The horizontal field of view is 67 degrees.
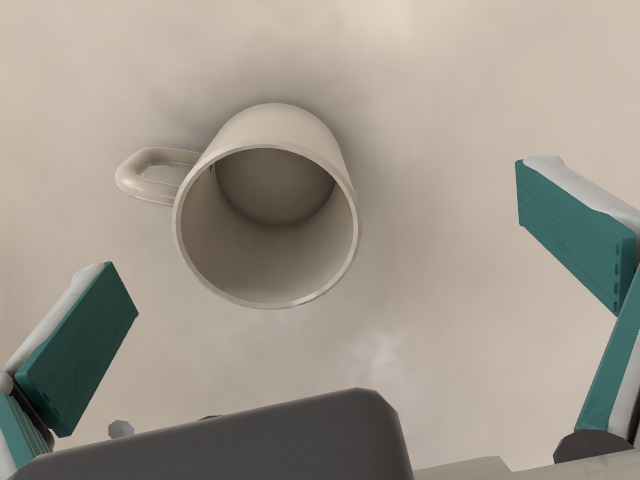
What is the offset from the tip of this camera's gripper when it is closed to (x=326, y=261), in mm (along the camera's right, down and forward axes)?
(5, 11, 88)

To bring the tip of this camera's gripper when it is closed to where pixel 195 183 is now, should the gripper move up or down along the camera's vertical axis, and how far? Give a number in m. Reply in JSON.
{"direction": "up", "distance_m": 0.029}

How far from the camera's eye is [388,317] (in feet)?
1.216

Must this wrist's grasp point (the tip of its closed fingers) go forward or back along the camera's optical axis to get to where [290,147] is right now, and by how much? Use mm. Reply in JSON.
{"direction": "forward", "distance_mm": 37}

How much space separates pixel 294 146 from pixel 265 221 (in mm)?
120

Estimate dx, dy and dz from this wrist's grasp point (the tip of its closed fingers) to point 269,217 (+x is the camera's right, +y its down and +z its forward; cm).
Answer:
(-3.2, -1.6, 15.0)

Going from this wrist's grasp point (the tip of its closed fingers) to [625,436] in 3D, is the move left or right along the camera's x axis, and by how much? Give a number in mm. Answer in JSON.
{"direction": "right", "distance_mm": 46}

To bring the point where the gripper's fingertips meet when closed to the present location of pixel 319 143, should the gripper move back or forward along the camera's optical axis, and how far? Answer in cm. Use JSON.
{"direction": "forward", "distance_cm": 6.1}

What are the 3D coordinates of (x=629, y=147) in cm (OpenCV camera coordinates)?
(20.3, -6.1, 31.6)

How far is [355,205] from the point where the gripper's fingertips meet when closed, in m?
0.056

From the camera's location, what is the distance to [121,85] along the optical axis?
28.7 centimetres

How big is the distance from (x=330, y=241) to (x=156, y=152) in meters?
0.111

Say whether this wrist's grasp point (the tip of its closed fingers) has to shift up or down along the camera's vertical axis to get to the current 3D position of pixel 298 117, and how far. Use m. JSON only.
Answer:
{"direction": "up", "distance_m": 0.068}

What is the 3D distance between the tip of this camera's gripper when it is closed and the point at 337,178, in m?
0.054

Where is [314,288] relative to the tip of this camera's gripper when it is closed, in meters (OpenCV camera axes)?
(-0.001, 0.025, 0.075)

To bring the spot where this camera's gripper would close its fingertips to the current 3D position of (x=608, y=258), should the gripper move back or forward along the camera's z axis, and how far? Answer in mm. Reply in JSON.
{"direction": "back", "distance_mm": 57}

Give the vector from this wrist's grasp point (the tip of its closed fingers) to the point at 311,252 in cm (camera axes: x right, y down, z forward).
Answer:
(-0.3, 0.7, 11.0)

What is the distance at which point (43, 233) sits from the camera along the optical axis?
329mm

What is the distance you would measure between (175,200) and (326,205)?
119 millimetres

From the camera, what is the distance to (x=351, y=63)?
28.6 centimetres
